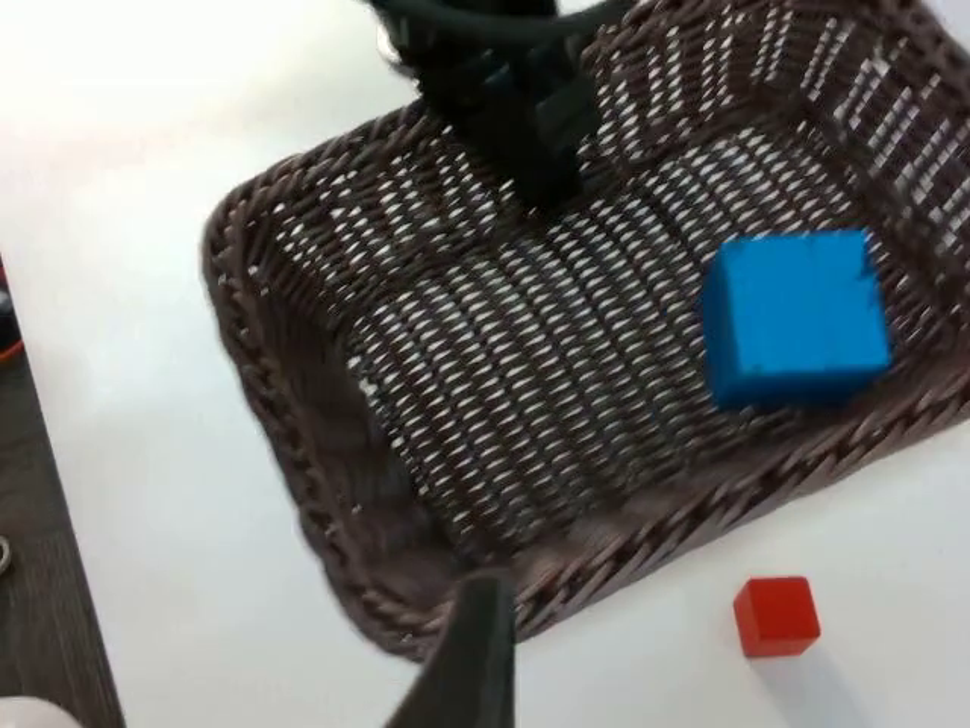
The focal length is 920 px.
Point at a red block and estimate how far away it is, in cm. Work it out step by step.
Pixel: (776, 615)
Opposite edges: (736, 619), (816, 615)
Size in pixels = sqrt((816 - 736)^2 + (619 - 615)^2) = 80 px
Physical size: about 3.6 cm
Distance = focal length * physical size / size in pixels = 920 * 3.6 / 80 = 41.4 cm
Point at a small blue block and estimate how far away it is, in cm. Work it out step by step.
Pixel: (793, 314)
Opposite edges: (703, 328), (884, 314)
Size in pixels = sqrt((884 - 703)^2 + (328 - 314)^2) = 182 px
Physical size: about 8.8 cm
Distance = focal length * physical size / size in pixels = 920 * 8.8 / 182 = 44.5 cm
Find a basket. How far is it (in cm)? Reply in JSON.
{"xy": [473, 367], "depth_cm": 49.5}
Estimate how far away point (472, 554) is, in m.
0.443
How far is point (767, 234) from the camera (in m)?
0.513
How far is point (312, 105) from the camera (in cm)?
62.5
